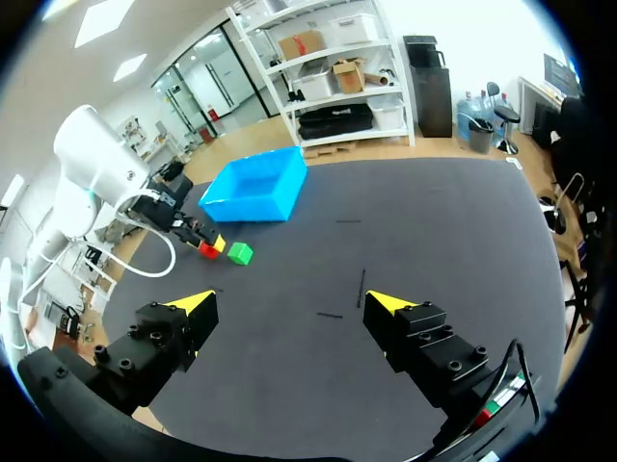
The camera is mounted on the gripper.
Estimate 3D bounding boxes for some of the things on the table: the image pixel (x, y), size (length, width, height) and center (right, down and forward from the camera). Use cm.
- green cube: [241, 254]; [3.5, 3.2, 2.9]; [-12.4, 4.7, 36.5] cm

